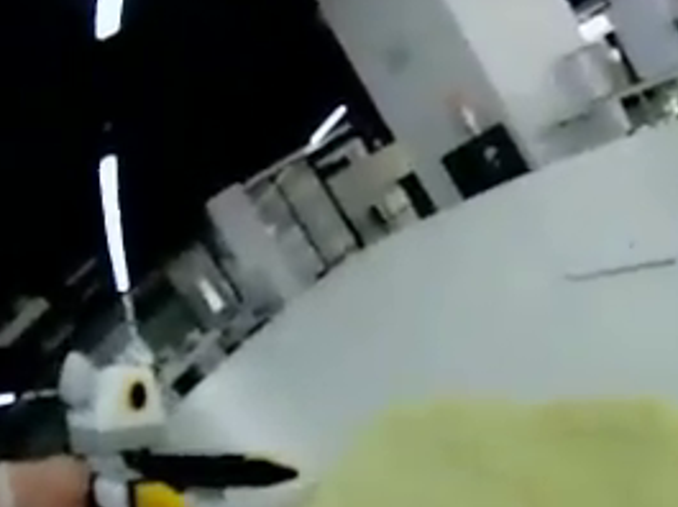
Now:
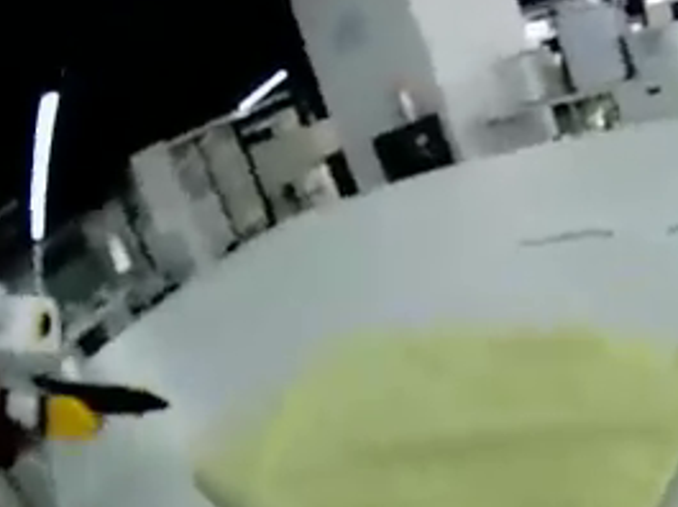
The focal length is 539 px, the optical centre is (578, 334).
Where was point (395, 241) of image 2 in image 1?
[442, 284]
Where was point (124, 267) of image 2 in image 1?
[217, 307]
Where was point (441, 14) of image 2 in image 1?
[488, 23]
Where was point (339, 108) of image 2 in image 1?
[403, 132]
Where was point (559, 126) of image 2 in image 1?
[631, 119]
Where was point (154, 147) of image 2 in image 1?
[229, 190]
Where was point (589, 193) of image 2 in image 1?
[650, 205]
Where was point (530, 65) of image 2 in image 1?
[590, 62]
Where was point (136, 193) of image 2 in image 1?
[218, 235]
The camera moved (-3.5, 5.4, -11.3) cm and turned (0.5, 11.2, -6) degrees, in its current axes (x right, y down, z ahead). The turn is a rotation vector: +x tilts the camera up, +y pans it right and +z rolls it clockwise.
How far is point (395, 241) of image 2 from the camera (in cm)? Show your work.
Match in image 1: (442, 284)
Lens distortion: too large to triangulate
Depth ≈ 78.6 cm
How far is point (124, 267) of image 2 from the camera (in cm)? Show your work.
Match in image 1: (217, 307)
Lens distortion: too large to triangulate
Depth ≈ 422.1 cm
